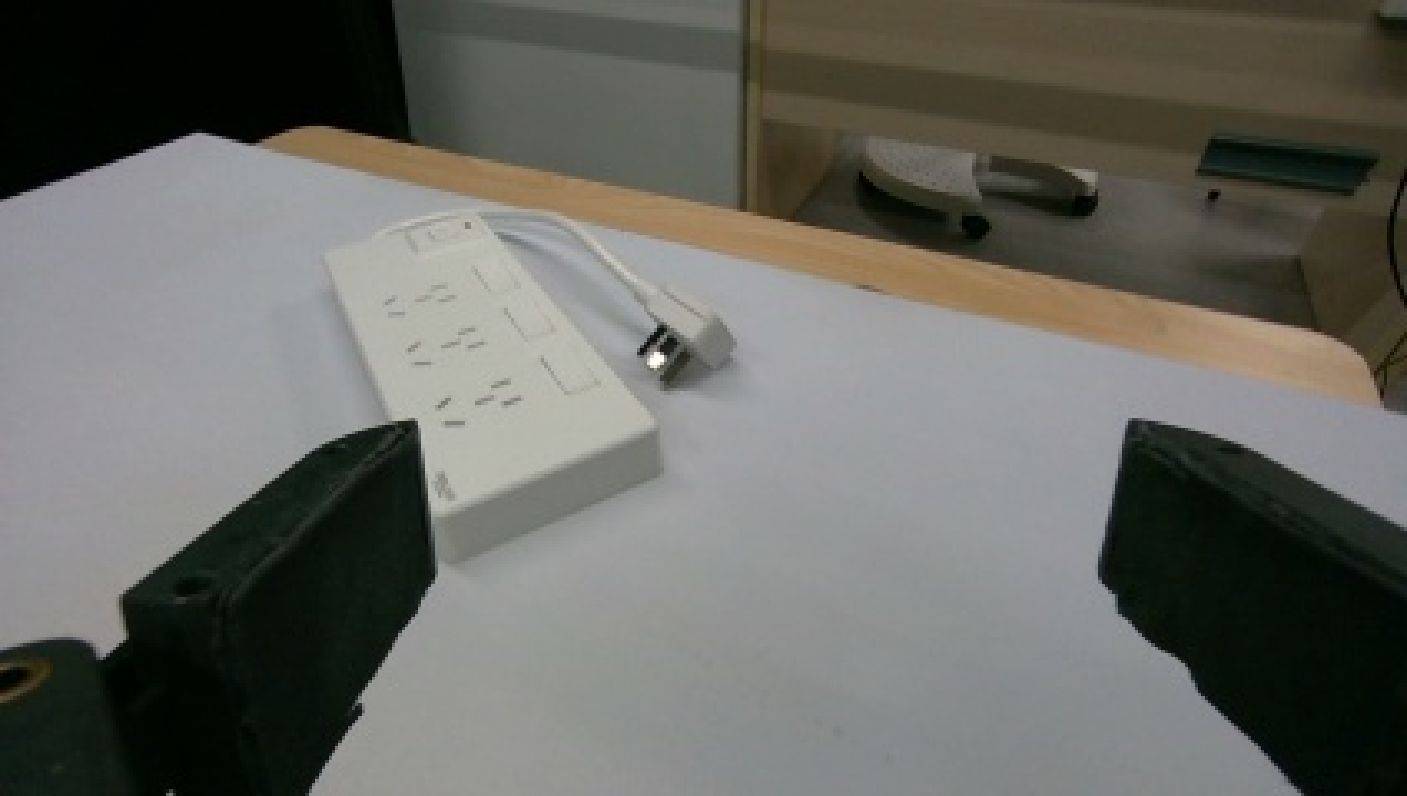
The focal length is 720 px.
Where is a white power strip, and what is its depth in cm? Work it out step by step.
Position in the image: (539, 436)
Endpoints: (386, 408), (577, 334)
Apparent size = √((577 − 386)² + (408 − 334)²) = 205 px
True size ≈ 8.2 cm
Distance = focal length × true size ÷ apparent size = 720 × 8.2 ÷ 205 = 28.8 cm
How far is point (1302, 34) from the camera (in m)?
1.045
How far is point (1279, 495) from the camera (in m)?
0.071
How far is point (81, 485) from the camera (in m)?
0.279
